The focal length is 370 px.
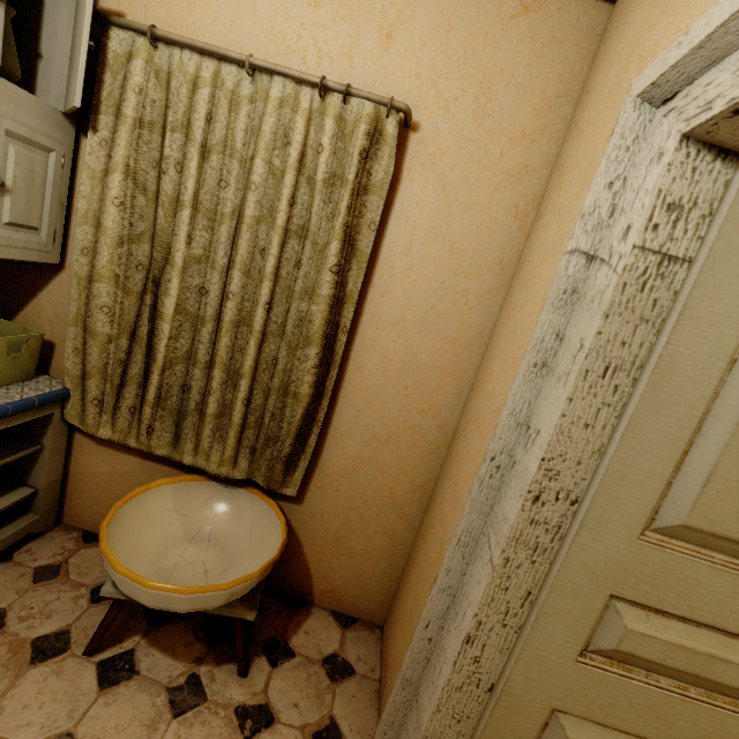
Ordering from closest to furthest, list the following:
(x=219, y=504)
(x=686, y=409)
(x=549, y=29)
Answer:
(x=686, y=409) < (x=549, y=29) < (x=219, y=504)

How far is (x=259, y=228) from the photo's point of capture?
155cm

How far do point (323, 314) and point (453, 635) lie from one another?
117 centimetres

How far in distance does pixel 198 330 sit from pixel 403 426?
3.41 feet

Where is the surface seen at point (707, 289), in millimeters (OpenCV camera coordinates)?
(687, -163, 752)

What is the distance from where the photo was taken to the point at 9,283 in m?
1.77

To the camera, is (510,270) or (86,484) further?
(86,484)

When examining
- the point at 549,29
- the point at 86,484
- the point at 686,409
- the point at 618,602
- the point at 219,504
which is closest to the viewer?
the point at 686,409

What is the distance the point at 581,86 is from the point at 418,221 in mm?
790

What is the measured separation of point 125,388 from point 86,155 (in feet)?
3.25

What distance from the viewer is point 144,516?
1.59m

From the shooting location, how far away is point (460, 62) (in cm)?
146

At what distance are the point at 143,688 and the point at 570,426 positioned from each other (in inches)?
70.2

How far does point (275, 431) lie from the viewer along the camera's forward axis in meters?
1.65

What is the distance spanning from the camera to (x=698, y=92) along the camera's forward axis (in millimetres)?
718

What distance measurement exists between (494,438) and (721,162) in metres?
0.77

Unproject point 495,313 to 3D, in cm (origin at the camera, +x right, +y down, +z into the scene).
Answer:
(56, -25, 163)

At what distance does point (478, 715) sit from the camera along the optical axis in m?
1.03

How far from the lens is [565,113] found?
146cm

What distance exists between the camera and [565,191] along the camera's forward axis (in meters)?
1.29

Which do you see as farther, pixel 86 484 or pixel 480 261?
pixel 86 484

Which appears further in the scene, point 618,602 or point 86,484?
point 86,484

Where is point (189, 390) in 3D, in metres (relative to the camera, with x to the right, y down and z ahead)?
(-0.84, 0.10, 1.73)
